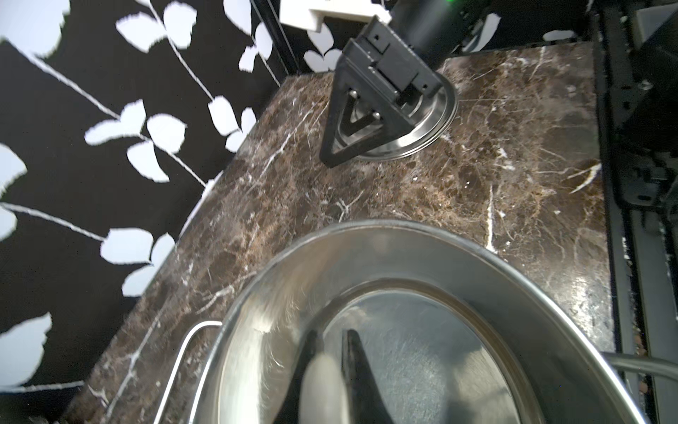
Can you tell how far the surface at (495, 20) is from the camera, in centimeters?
51.5 cm

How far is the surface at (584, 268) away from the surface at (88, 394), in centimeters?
76.9 cm

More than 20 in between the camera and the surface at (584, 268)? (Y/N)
N

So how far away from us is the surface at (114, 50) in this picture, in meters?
0.437 m

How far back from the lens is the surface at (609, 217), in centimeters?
28.2 cm

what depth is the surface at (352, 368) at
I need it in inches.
2.9 in

